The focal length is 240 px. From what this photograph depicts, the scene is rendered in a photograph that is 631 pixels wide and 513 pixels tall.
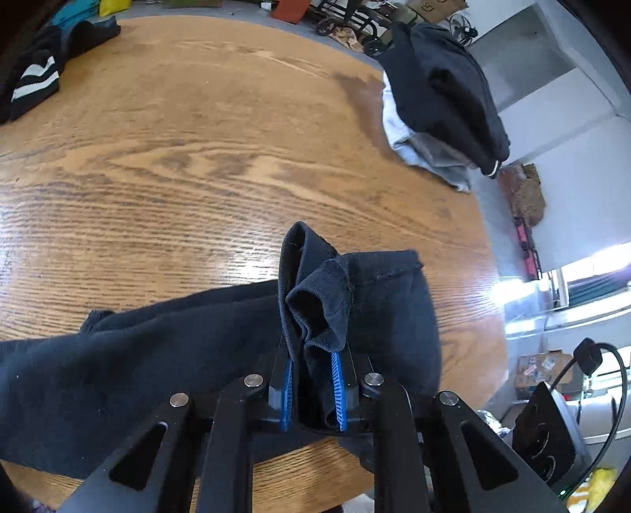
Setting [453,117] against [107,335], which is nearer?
[107,335]

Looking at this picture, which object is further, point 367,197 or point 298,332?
point 367,197

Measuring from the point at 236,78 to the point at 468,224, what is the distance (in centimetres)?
42.5

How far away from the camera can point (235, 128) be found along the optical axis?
0.639 feet

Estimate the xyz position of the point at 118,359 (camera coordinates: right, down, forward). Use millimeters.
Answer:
(-117, 55, 105)

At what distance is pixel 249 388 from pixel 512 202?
356.4cm

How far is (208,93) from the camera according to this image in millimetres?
190

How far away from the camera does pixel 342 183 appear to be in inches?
9.30

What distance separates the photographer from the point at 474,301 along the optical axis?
311 millimetres

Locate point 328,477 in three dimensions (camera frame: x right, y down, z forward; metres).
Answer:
(0.014, 0.181, 0.153)

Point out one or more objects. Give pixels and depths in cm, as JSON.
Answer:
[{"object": "round oak-grain wooden table", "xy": [197, 158], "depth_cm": 17.1}, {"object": "dark navy knit garment", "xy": [165, 354], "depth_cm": 12.5}]

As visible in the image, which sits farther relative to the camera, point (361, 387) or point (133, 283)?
point (133, 283)

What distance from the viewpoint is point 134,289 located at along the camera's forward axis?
12.9 cm

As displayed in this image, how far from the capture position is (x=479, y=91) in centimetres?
20.9

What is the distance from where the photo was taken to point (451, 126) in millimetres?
227

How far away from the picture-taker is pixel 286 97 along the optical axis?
0.778 feet

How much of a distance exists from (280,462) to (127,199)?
9.05 inches

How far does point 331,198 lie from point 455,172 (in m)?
0.28
